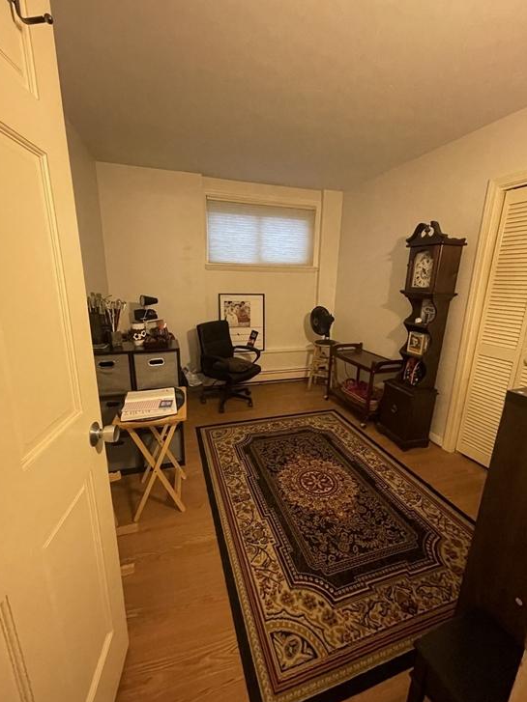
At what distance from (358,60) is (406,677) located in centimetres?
291

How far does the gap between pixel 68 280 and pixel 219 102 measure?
2006 millimetres

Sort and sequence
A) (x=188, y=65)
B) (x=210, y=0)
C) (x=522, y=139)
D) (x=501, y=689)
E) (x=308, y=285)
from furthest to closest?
(x=308, y=285), (x=522, y=139), (x=188, y=65), (x=210, y=0), (x=501, y=689)

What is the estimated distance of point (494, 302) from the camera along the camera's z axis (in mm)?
2330

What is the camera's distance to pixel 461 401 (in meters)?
2.57

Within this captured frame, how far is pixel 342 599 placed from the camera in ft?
4.65

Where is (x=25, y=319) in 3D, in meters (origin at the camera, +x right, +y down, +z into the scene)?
(-0.49, -0.06, 0.62)

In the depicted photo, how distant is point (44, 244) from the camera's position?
704 millimetres

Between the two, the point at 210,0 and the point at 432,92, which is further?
the point at 432,92

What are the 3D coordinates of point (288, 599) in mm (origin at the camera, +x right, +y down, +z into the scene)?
(121, 1188, 1414)

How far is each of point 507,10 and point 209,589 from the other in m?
2.99

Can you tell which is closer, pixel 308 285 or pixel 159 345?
pixel 159 345

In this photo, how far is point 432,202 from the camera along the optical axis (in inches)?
108

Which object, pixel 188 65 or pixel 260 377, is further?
pixel 260 377

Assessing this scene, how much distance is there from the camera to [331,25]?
1.45m

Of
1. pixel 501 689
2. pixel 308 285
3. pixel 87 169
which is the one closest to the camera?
pixel 501 689

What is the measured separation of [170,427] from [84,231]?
6.23 ft

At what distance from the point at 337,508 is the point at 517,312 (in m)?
1.92

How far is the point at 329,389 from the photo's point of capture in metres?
3.76

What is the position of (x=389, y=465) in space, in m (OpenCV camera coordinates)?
(1.04, 0.95, 2.45)

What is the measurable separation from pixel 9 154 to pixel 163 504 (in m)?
2.02

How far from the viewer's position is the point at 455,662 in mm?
830

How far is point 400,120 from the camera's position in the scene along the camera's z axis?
2239 millimetres
